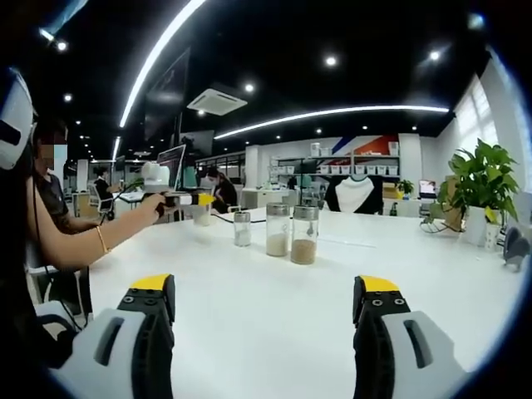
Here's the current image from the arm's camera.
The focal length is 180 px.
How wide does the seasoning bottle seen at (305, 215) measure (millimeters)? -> 51
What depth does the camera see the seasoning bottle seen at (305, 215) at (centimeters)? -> 34.3
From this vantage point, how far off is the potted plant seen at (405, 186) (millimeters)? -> 2253
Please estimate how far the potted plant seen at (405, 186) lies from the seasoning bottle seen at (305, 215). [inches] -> 118.1
